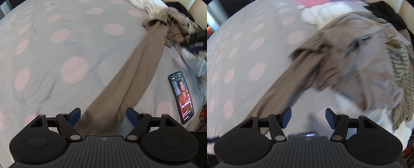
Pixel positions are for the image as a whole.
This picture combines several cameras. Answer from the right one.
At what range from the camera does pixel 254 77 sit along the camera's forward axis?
0.962ft

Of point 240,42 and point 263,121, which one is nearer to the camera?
point 263,121

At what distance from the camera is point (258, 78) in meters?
0.29

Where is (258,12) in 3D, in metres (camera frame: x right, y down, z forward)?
(-0.384, -0.575, 0.503)

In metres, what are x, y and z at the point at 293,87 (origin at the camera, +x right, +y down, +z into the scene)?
(-0.038, 0.001, 0.244)

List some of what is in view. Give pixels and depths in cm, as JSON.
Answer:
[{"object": "bunched tan garment", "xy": [321, 54], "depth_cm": 22.7}]

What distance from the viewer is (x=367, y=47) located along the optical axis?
165 mm

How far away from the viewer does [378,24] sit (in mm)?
191

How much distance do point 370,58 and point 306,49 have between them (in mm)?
154

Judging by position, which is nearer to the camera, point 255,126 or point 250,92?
point 255,126

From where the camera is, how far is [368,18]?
8.53 inches

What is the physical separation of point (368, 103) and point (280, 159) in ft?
0.59

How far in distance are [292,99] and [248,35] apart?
45.3cm

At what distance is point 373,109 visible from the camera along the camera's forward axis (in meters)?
0.16

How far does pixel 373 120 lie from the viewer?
5.75 inches

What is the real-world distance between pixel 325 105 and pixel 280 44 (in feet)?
0.86

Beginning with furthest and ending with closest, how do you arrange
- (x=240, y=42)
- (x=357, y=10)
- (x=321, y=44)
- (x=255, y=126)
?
(x=240, y=42) → (x=357, y=10) → (x=321, y=44) → (x=255, y=126)

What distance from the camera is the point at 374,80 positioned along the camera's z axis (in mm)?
165
